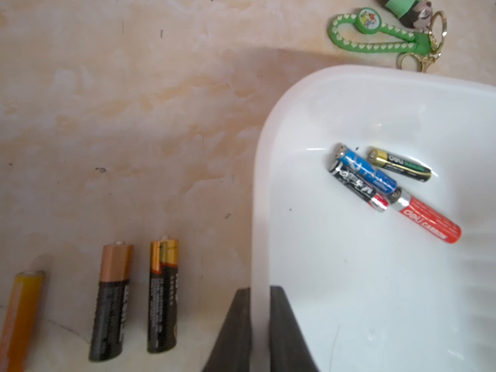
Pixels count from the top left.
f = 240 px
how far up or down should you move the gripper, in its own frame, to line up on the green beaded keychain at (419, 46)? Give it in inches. up by 3.2 in
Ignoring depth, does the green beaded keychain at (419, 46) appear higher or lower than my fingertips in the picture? higher
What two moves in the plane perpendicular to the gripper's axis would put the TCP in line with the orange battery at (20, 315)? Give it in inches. left by 4.4 in / down by 0.8 in
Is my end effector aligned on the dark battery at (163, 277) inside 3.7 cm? no
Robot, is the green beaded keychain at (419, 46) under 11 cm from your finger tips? no
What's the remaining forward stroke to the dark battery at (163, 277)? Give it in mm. approximately 21 mm
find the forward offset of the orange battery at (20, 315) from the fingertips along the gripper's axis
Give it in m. approximately 0.007 m
